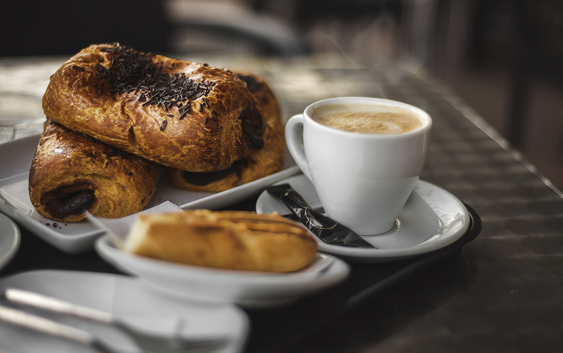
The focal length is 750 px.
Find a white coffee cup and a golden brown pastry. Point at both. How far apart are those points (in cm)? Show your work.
White coffee cup: at (359, 162), depth ~ 46.3 cm
Golden brown pastry: at (157, 108), depth ~ 50.4 cm
Gap across the image ~ 13.7 cm
Depth gap = 50.4 - 46.3 = 4.1 cm
Total distance = sqrt(gap across the image**2 + depth gap**2) = sqrt(13.7**2 + 4.1**2) = 14.3 cm
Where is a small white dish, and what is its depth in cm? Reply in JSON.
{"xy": [225, 279], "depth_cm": 37.1}
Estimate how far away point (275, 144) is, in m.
0.574
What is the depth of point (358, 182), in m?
0.472
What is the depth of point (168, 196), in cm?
53.8
